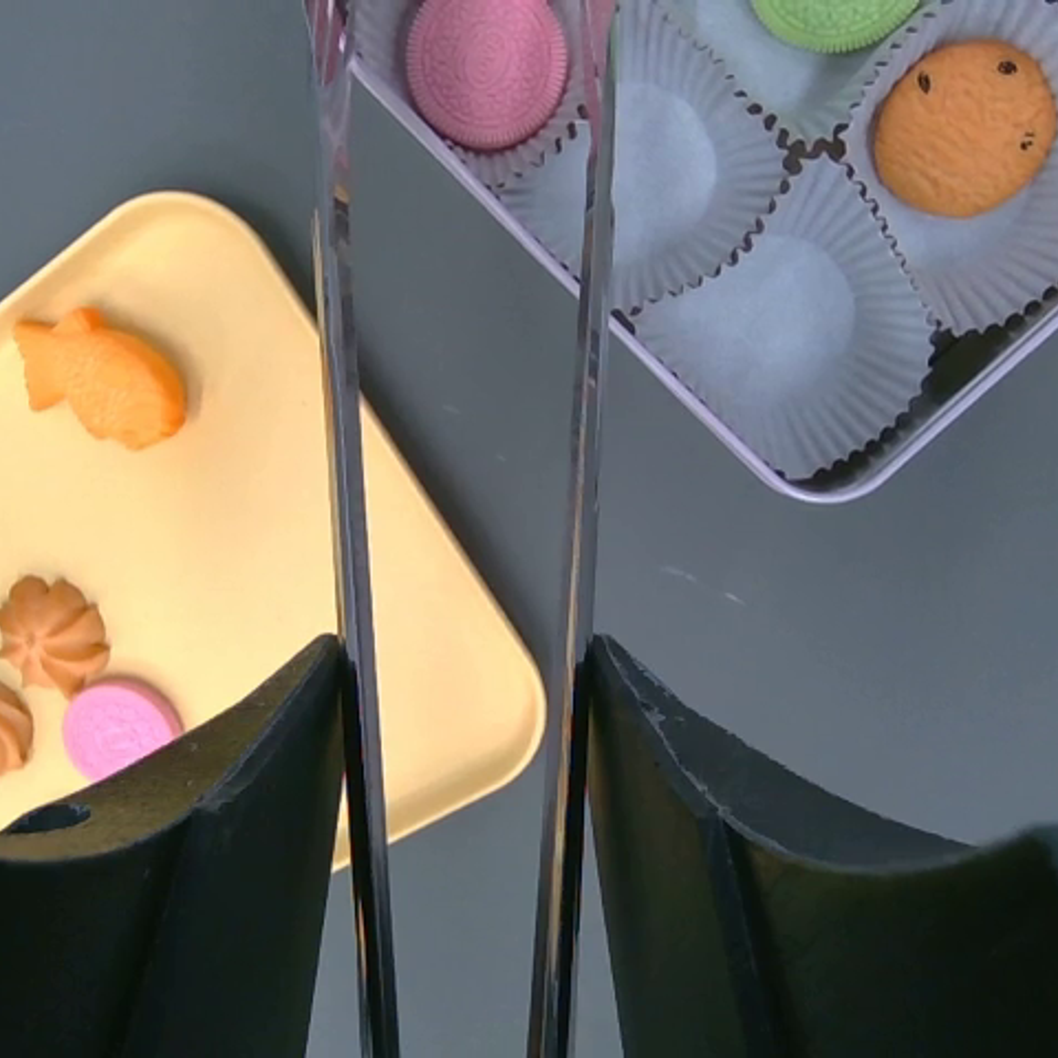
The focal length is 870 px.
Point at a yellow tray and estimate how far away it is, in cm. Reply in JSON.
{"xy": [195, 538], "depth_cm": 29.5}
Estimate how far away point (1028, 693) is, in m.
0.27
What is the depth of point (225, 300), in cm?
27.4
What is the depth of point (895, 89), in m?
0.22
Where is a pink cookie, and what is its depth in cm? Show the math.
Pixel: (483, 60)
Edges: (408, 76), (565, 76)
Size in the image = 565 − 408 = 157 px
True size ≈ 4.2 cm
Distance from the camera = focal length × true size ÷ size in the image = 870 × 4.2 ÷ 157 = 23.3 cm
